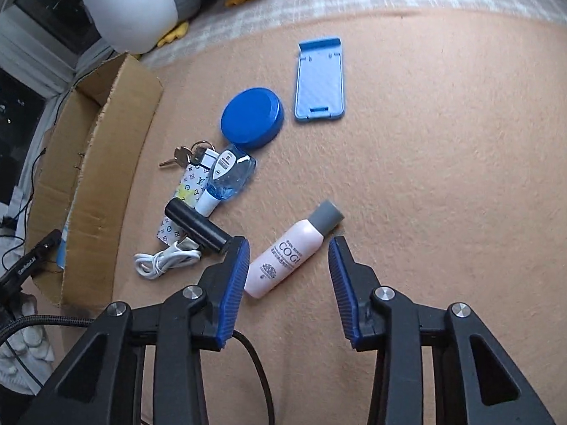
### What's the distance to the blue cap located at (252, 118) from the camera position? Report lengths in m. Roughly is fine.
0.19

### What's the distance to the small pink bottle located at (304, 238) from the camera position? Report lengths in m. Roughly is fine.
0.14

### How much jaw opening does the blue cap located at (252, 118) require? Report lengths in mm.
48

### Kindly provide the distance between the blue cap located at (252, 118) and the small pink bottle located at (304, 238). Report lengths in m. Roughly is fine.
0.10

